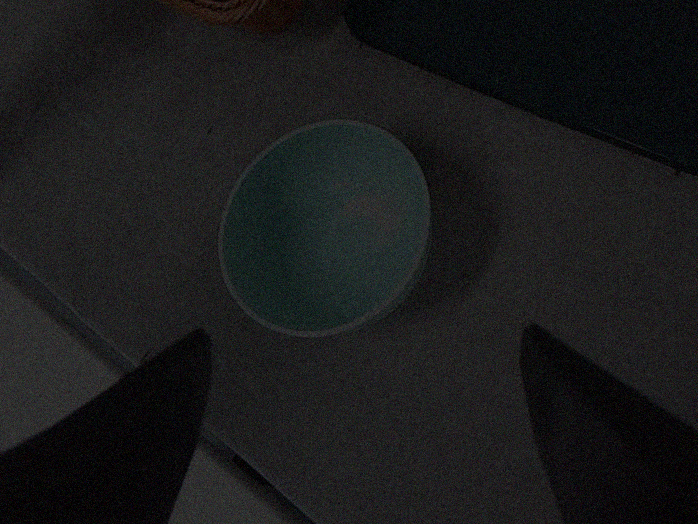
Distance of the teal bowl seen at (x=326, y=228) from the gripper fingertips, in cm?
27.5

